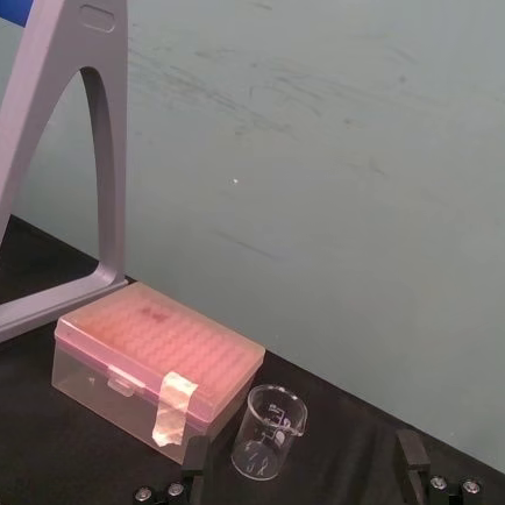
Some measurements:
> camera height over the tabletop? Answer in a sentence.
The camera is at 23.5 cm.
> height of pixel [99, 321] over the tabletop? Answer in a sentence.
It's 5.3 cm up.
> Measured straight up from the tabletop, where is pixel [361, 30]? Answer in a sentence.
Its height is 29.3 cm.
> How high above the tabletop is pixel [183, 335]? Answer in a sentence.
Its height is 5.1 cm.
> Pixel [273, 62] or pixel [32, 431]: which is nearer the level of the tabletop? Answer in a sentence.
It's pixel [32, 431].
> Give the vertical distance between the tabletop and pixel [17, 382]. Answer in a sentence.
It's 0.0 cm up.
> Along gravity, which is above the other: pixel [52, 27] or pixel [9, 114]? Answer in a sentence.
Pixel [52, 27] is higher.
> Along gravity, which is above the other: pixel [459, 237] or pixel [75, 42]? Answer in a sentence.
Pixel [75, 42] is higher.
